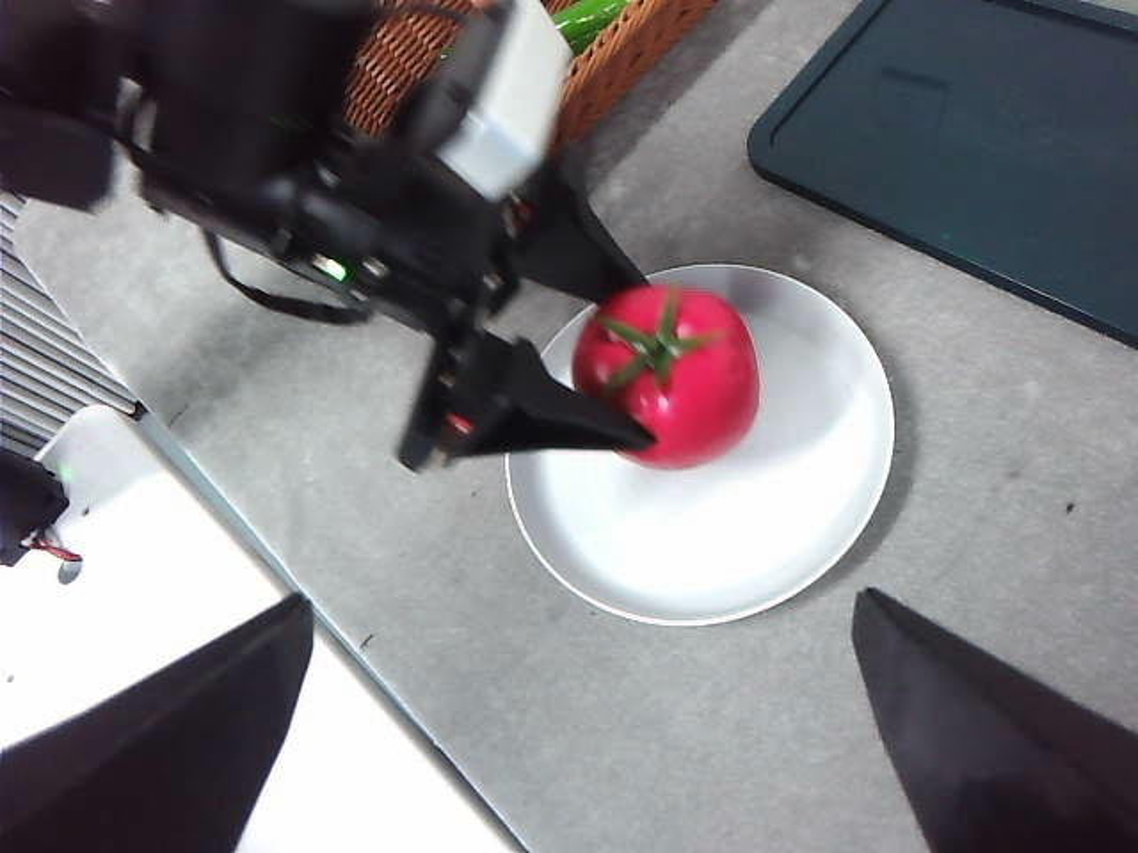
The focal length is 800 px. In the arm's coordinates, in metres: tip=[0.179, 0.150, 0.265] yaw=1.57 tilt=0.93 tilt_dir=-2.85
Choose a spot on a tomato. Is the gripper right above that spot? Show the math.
Tomato: at (667, 377)
Spot straight below the gripper: (798, 778)
Offset right in the image ≈ -0.019 m
Offset up in the image ≈ 0.129 m
Image right, in the arm's axes = (cos(yaw), sin(yaw)) = (cos(1.57), sin(1.57)) = (0.001, 1.000)
Image up, in the arm's axes = (-sin(yaw), cos(yaw)) = (-1.000, 0.001)
Move = offset right × image right + offset up × image up = -0.019 × (0.001, 1.000) + 0.129 × (-1.000, 0.001) = (-0.129, -0.019) m
Goal = tip + move = (0.179, 0.150) + (-0.129, -0.019) = (0.050, 0.131) m
Length of the move = √((-0.129)² + (-0.019)²) = 0.130 m
Lined up (within 0.02 m)? 0.130 ≥ 0.02, so no
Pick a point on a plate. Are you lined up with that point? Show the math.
Plate: at (818, 482)
Spot straight below the gripper: (798, 778)
Offset right in the image ≈ 0.025 m
Offset up in the image ≈ 0.121 m
Image right, in the arm's axes = (cos(yaw), sin(yaw)) = (cos(1.57), sin(1.57)) = (0.001, 1.000)
Image up, in the arm's axes = (-sin(yaw), cos(yaw)) = (-1.000, 0.001)
Move = offset right × image right + offset up × image up = 0.025 × (0.001, 1.000) + 0.121 × (-1.000, 0.001) = (-0.121, 0.025) m
Goal = tip + move = (0.179, 0.150) + (-0.121, 0.025) = (0.058, 0.175) m
Length of the move = √((-0.121)² + 0.025²) = 0.124 m
Lined up (within 0.02 m)? 0.124 ≥ 0.02, so no
